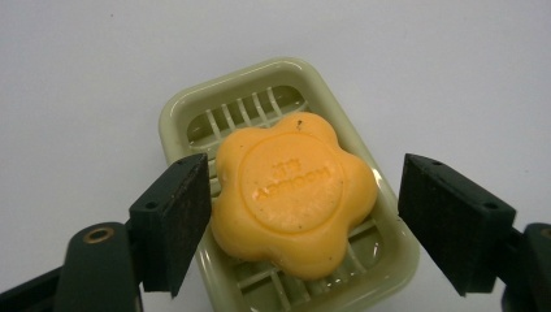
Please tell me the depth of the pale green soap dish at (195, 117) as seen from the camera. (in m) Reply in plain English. Its depth is about 0.147 meters.
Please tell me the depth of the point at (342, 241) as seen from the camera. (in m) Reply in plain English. Its depth is about 0.097 meters.
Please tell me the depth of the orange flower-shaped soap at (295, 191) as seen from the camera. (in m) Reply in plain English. Its depth is about 0.100 meters.
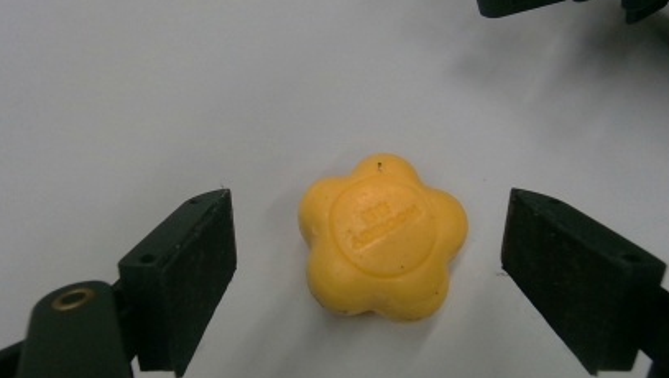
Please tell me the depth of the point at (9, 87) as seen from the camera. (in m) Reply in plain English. Its depth is about 0.202 meters.
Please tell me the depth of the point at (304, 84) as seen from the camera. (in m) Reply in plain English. Its depth is about 0.201 meters.
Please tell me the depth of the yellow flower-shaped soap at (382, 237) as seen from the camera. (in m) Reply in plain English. Its depth is about 0.127 meters.
